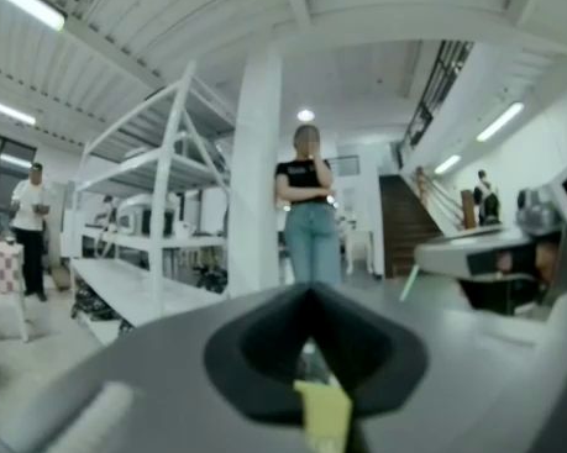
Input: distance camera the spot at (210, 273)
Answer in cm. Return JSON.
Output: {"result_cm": 166.9}
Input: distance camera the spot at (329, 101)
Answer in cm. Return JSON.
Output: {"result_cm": 576.0}
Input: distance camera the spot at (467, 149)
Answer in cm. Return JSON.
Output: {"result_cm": 318.6}
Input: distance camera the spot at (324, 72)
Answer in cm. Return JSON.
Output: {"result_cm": 440.9}
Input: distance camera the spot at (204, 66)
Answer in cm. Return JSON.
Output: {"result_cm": 143.4}
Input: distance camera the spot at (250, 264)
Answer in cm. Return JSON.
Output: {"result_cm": 104.9}
